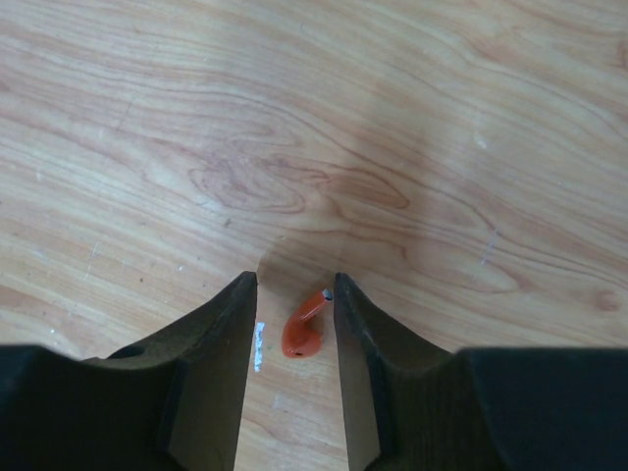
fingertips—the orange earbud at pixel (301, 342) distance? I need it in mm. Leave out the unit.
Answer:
27
